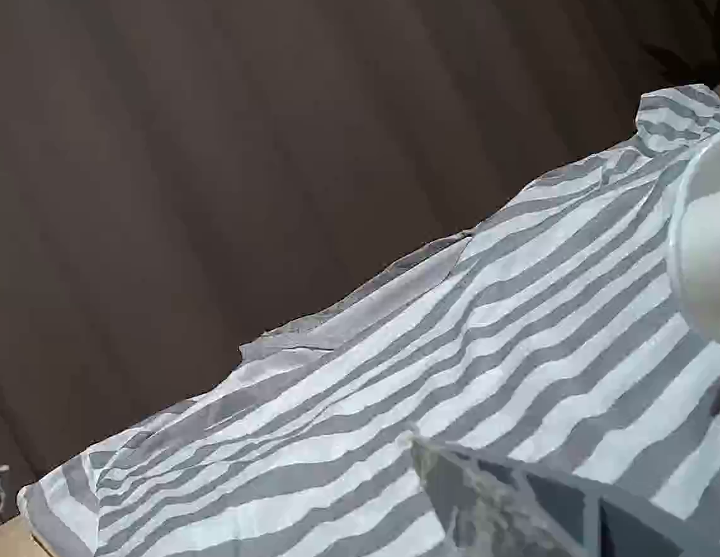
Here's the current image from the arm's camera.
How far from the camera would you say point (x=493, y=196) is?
1.308 meters.

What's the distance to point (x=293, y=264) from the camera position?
1.128 meters.

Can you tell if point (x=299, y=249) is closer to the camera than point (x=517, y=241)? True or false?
False.

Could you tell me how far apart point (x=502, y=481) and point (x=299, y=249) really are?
1.051 meters.

